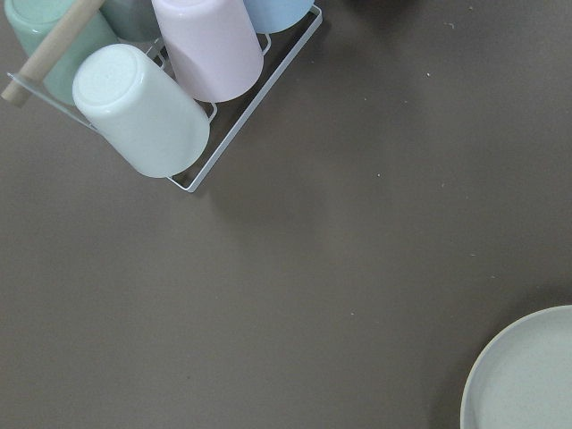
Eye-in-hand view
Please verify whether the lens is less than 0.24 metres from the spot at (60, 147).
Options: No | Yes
No
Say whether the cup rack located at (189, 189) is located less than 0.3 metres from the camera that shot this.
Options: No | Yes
No
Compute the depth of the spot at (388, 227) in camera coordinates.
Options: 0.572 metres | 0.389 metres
0.389 metres
